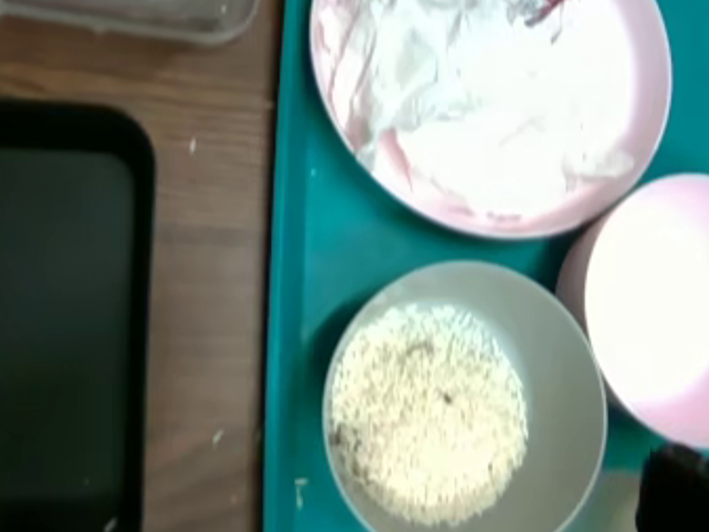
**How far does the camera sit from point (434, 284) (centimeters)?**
~30.8 cm

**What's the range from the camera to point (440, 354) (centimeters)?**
~31.3 cm

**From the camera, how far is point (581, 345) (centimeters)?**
~30.2 cm

